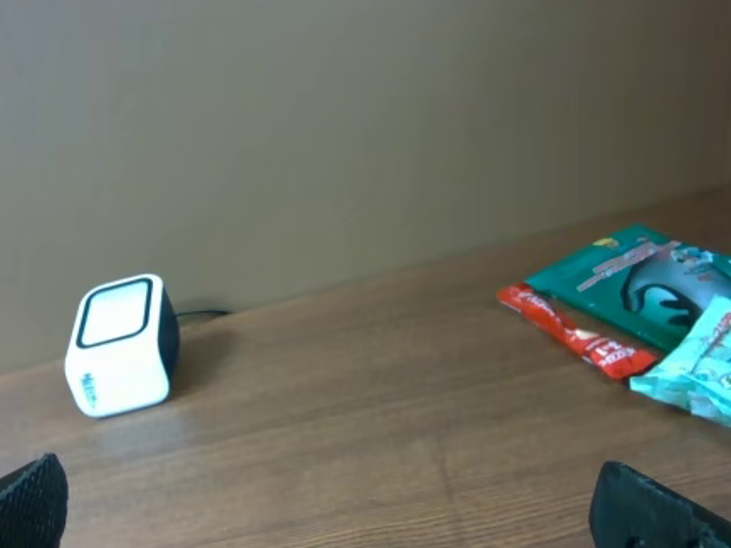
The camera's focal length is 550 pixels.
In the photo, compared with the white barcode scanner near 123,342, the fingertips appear lower.
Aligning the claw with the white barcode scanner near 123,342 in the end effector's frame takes 189 millimeters left and 179 millimeters down.
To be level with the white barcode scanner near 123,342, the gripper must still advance 355 millimeters.
